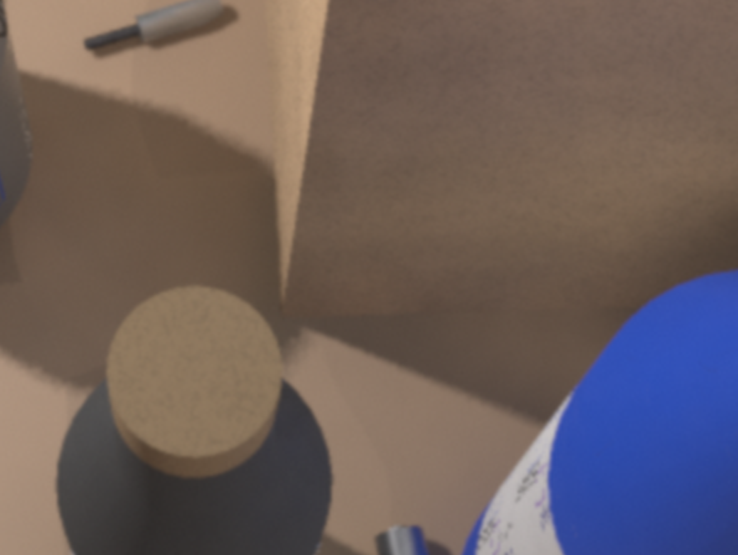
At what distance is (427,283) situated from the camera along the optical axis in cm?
54.8

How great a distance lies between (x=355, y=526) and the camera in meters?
0.556

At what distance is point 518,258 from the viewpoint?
531mm

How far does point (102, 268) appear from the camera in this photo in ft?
1.879

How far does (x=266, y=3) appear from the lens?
603 millimetres

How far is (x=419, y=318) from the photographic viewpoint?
577 mm

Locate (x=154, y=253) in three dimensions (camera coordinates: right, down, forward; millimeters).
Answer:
(-65, -7, 575)

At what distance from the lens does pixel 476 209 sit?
48.9cm

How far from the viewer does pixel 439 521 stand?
0.559 meters

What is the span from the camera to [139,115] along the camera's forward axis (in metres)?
0.589

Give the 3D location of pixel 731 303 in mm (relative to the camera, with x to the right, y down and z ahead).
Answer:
(67, 5, 359)
